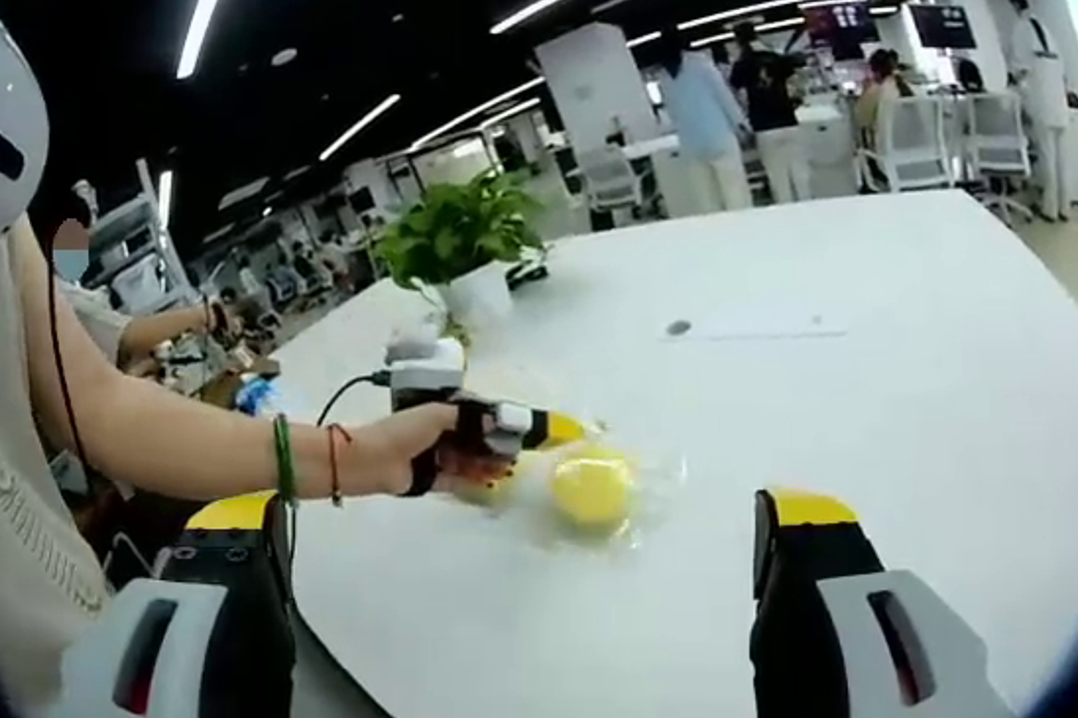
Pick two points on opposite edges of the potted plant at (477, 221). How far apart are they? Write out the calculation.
True size ~ 28.2 cm
Endpoints: (436, 287), (507, 176)
Size in the image = sqrt((507 - 436)**2 + (287 - 176)**2) = 132 px
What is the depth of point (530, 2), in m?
3.513
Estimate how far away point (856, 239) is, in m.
0.592
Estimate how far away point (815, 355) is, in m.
0.413
